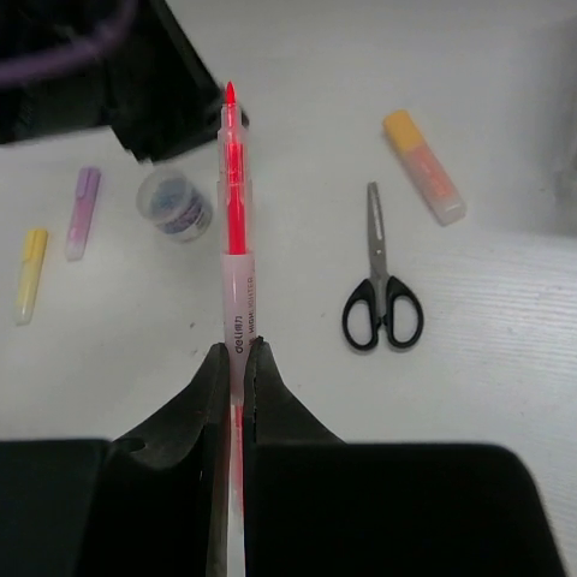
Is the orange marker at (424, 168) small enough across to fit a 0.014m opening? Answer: No.
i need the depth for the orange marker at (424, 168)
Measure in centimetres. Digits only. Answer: 40.7
